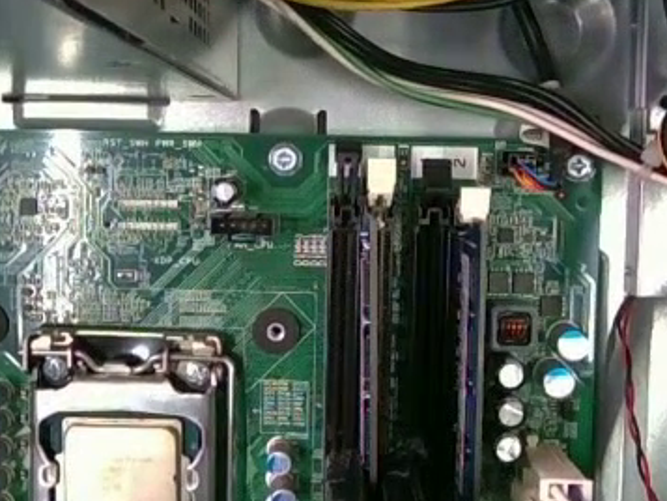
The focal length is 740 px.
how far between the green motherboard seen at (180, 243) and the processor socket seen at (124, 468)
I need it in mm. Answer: 58 mm
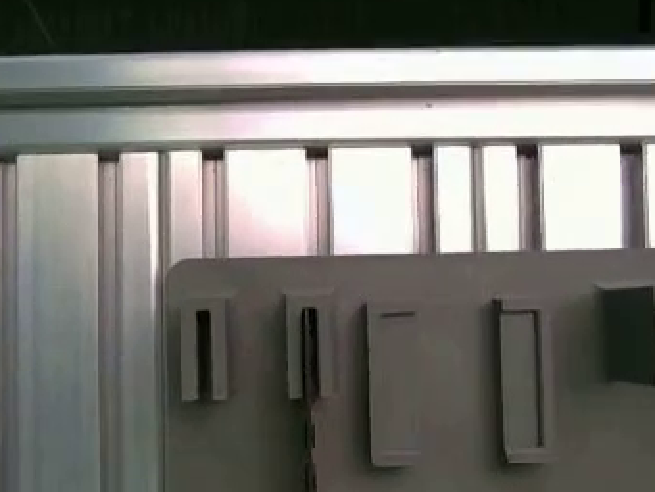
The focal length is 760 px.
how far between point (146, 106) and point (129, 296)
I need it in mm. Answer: 73 mm
